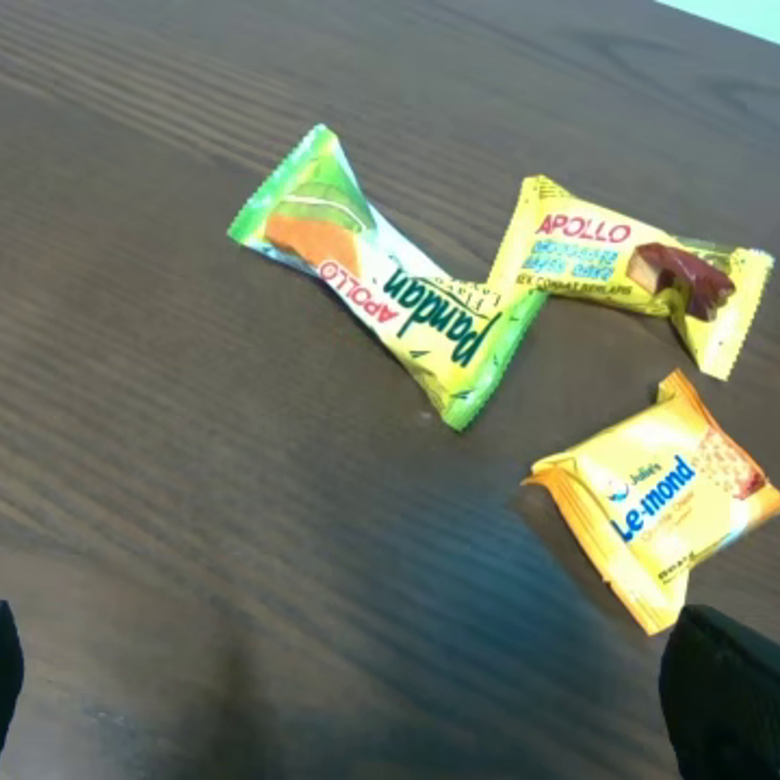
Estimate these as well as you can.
<question>Estimate the left/right move needed to align the gripper with the green packet near x=449, y=323. A rough figure will do. Don't use digits.</question>
<answer>Right by four centimetres</answer>
<question>If the hand keeps moving straight where it points, how far until the fingertips are level with the yellow packet near x=661, y=490? A rough figure will do. Don't use digits.</question>
<answer>Eleven centimetres</answer>
<question>sideways offset the yellow packet near x=661, y=490 vs gripper
A rough figure will do. Don't use digits.</question>
<answer>Right by ten centimetres</answer>
<question>Tell me how far into the scene the green packet near x=449, y=323 sits, measured from the camera. A rough figure will do. Don't use digits.</question>
<answer>Twenty-four centimetres</answer>
